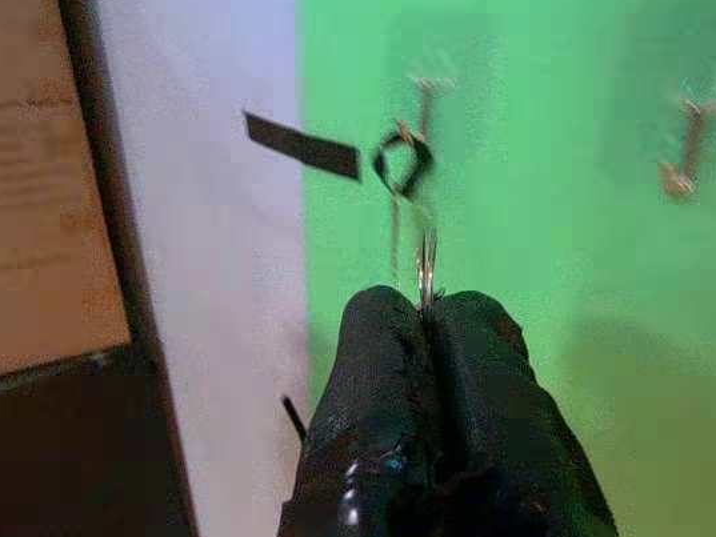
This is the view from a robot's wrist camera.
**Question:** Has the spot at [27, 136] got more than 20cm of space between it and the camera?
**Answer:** Yes.

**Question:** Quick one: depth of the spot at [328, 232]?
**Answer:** About 30.0cm.

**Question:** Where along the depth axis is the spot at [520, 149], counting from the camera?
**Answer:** About 18.7cm.

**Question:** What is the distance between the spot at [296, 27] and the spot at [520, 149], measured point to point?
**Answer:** About 14.5cm.

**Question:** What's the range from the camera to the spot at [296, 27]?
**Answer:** About 27.1cm.

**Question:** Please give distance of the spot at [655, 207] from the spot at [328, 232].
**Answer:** About 17.8cm.

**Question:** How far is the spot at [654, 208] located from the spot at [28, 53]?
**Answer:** About 51.1cm.

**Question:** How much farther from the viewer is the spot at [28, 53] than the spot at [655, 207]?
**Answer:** About 31.3cm.

